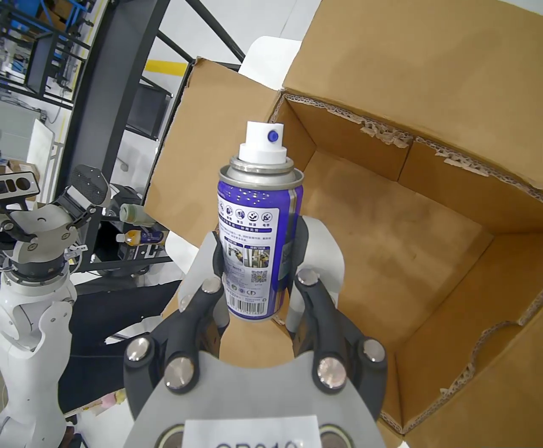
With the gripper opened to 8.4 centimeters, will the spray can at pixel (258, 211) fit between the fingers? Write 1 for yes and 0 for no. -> 1
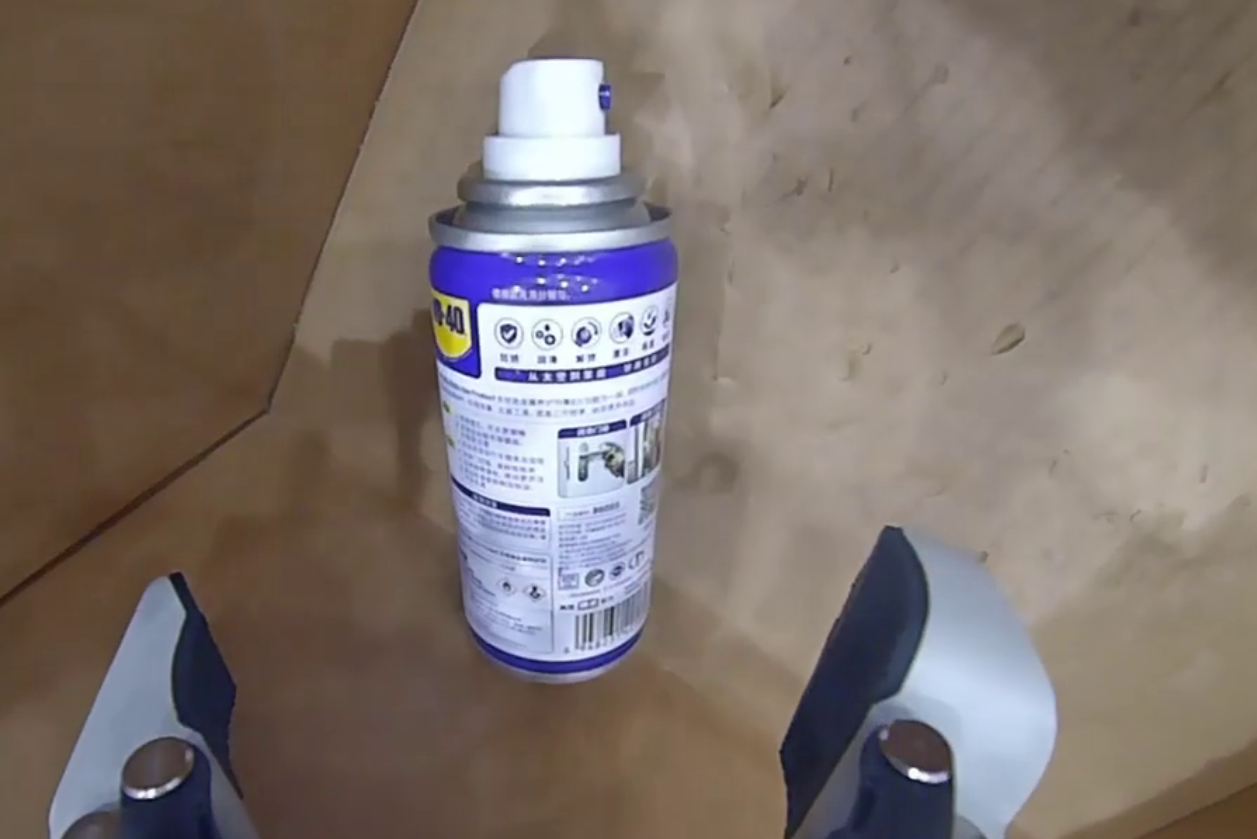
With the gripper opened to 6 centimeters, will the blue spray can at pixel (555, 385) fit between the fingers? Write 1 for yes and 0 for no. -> 1
